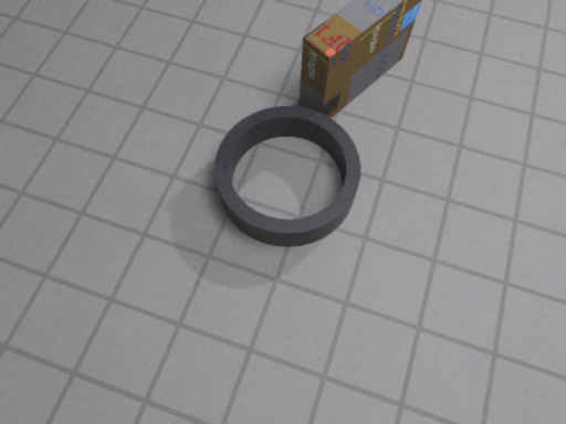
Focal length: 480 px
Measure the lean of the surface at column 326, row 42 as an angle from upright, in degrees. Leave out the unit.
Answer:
90
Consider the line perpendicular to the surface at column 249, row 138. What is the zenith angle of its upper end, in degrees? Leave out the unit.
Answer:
89
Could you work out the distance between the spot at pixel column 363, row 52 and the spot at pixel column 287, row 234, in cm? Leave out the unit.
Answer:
13.0
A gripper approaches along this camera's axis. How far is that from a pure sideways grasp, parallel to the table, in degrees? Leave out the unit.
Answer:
65
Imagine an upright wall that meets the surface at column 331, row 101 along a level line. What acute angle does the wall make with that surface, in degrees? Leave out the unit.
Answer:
0
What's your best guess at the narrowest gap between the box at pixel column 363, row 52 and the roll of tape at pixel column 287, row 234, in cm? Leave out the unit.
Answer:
0.4
